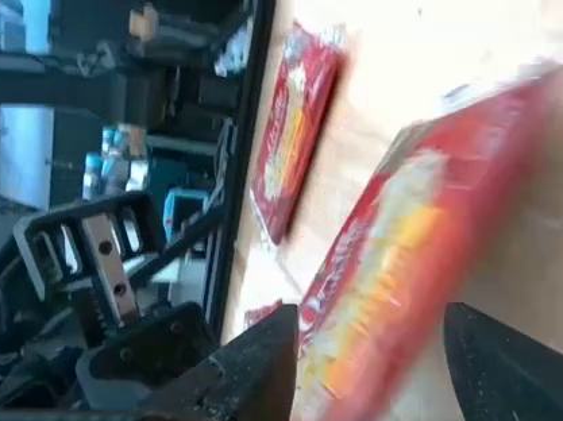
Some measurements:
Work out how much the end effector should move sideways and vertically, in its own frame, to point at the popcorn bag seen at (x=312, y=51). left: 22 mm and up: 76 mm
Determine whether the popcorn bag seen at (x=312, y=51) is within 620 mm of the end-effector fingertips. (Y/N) Y
